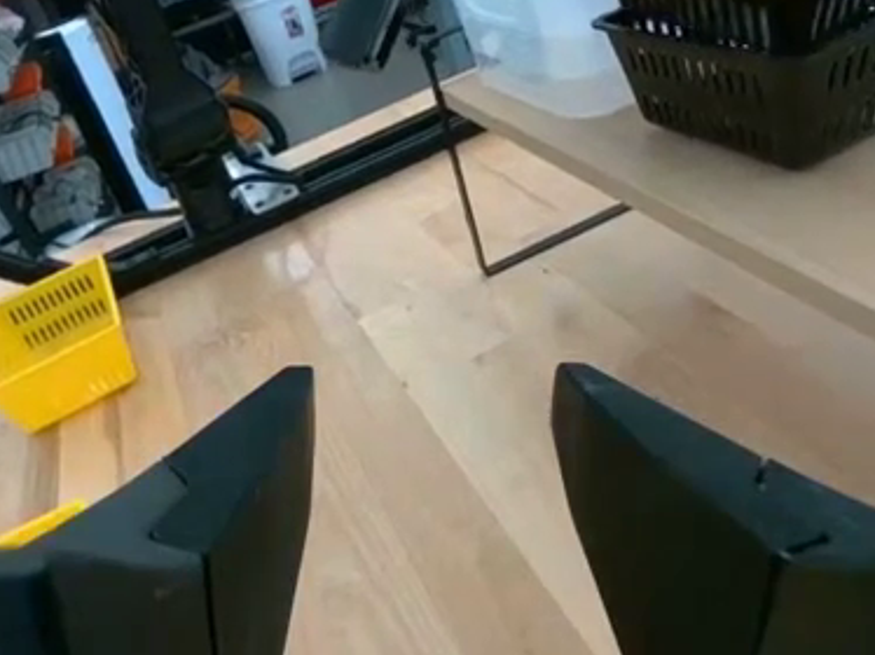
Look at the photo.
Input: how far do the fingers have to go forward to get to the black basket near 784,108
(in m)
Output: 0.171
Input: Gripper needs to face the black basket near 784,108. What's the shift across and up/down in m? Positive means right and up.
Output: 0.139, 0.014
